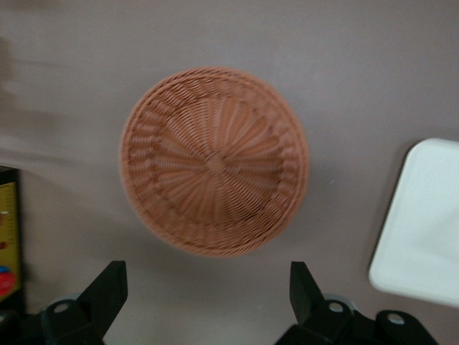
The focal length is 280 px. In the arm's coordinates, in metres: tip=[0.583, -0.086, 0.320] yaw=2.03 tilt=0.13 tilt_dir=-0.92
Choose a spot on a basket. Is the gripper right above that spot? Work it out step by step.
Basket: pixel (216, 156)
Going straight down, the gripper lands at: (247, 172)
Gap right in the image ~ -0.052 m
Gap up in the image ~ 0.027 m
Image right, in the arm's axes = (cos(yaw), sin(yaw)) = (cos(2.03), sin(2.03)) = (-0.443, 0.896)
Image up, in the arm's axes = (-sin(yaw), cos(yaw)) = (-0.896, -0.443)
Move = gap right * image right + gap up * image up = -0.052 * (-0.443, 0.896) + 0.027 * (-0.896, -0.443) = (-0.001, -0.059) m
New position = tip + move = (0.583, -0.086) + (-0.001, -0.059) = (0.582, -0.145) m
Length of the move = sqrt((-0.001)**2 + (-0.059)**2) = 0.059 m
Lined up (within 0.02 m)? 0.059 >= 0.02, so no
